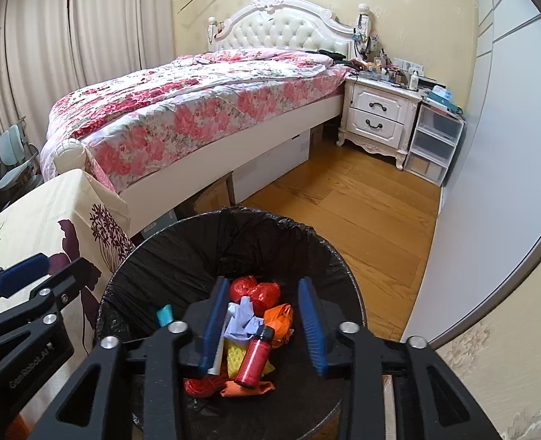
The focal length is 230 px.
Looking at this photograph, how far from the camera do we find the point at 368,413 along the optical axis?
0.127ft

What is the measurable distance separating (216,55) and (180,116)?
133.1 centimetres

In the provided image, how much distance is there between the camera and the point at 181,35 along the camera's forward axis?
230.3cm

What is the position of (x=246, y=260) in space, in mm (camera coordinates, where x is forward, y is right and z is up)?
(328, -34, -58)

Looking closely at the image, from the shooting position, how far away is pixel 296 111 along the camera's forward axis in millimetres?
1137

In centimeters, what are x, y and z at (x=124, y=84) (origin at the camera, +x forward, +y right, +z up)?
(117.3, -100.2, 94.8)

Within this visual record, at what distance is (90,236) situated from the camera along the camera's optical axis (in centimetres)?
24.0

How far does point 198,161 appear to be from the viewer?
80.5cm

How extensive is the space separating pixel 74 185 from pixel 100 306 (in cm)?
18.9

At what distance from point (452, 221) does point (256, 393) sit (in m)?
0.974

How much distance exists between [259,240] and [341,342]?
0.785ft

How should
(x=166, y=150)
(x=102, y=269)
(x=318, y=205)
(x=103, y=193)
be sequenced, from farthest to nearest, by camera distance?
(x=318, y=205), (x=166, y=150), (x=103, y=193), (x=102, y=269)

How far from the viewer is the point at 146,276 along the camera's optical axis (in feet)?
0.814

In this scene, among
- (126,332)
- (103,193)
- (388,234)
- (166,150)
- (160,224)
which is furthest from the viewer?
(388,234)

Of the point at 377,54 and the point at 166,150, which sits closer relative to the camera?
the point at 166,150

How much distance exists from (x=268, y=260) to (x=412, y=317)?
0.699 m

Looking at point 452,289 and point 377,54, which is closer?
point 452,289

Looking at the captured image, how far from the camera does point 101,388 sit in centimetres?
3.9

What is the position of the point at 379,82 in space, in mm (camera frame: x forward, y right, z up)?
(1257, 744, 934)

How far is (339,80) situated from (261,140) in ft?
2.622

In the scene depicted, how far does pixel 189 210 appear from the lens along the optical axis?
3.085 feet

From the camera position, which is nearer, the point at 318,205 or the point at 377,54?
the point at 318,205

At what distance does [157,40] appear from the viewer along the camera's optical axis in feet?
6.850
